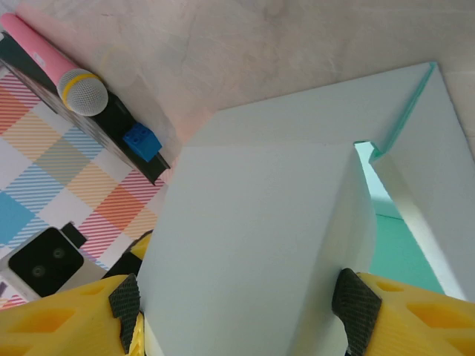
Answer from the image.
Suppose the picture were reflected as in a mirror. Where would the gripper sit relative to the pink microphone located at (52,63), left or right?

Left

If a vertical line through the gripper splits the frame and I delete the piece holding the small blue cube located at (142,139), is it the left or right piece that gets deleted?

Left

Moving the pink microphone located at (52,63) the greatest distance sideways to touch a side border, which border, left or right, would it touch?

Right

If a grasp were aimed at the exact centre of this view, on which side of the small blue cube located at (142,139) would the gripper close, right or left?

Right

